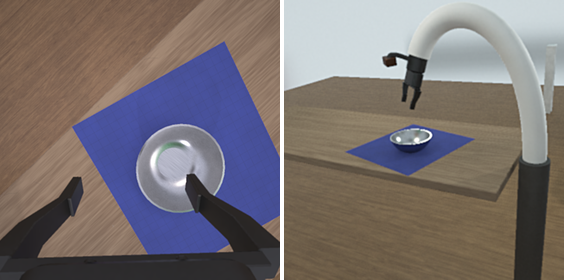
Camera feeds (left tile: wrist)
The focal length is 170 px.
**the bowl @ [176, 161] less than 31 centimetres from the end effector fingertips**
Yes

